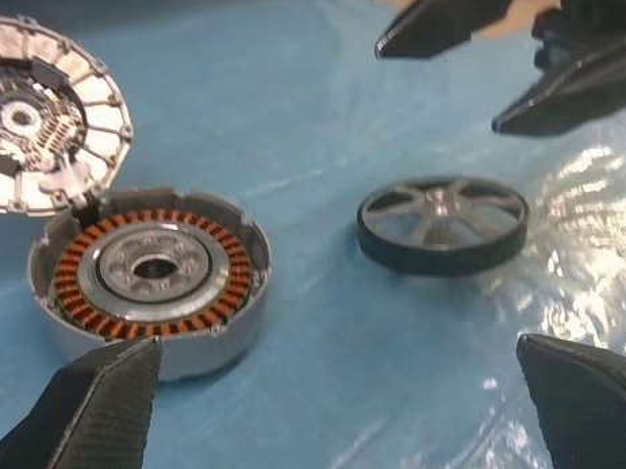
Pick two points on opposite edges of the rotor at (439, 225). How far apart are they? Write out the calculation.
Real size ≈ 7.9 cm
Edge pixels: (357, 225), (527, 225)
Apparent size = 527 - 357 = 170 px
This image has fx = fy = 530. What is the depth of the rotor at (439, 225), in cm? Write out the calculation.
Depth = focal length * real size / apparent size = 530 * 7.9 / 170 = 24.6 cm
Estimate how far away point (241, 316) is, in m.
0.20
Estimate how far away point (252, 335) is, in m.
0.21
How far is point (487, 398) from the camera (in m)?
0.22
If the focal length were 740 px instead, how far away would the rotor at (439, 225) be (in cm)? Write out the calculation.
Depth = focal length * real size / apparent size = 740 * 7.9 / 170 = 34.4 cm
